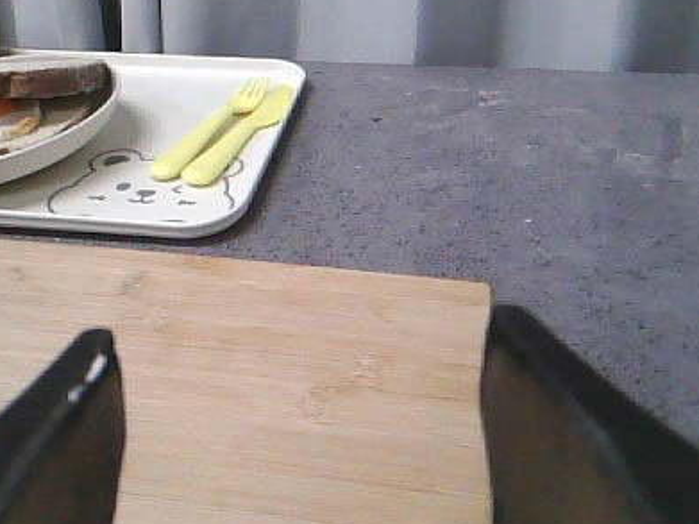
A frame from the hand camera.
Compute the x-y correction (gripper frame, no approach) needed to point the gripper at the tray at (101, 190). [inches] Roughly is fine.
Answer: Left 5 inches, down 6 inches
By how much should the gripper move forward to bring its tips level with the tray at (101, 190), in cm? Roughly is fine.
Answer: Around 41 centimetres
